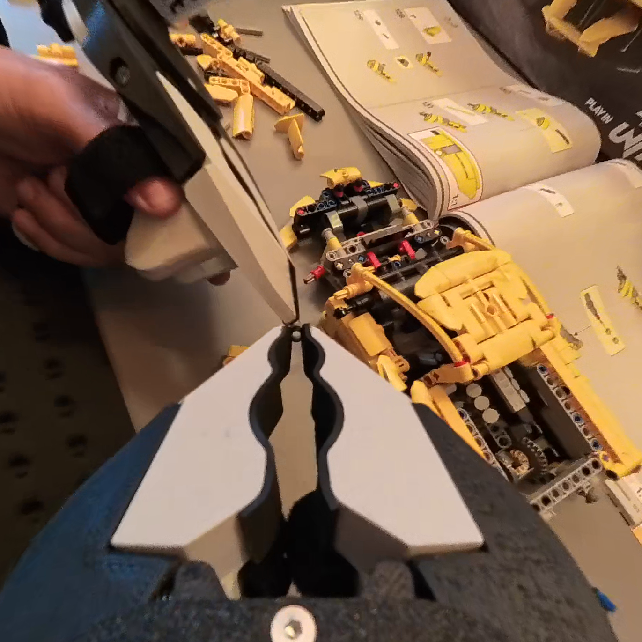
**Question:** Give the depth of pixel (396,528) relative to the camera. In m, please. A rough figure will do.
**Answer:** 0.06

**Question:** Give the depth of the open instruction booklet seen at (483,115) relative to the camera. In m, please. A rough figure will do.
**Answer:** 0.36

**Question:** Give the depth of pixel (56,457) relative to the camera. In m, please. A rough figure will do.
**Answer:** 0.16

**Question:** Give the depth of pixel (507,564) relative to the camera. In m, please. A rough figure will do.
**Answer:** 0.06

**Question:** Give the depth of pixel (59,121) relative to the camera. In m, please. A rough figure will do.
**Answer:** 0.15

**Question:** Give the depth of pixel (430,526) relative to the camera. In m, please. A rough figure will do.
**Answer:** 0.06

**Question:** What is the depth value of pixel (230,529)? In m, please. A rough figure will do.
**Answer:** 0.06

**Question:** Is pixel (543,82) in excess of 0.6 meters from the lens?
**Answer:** No.

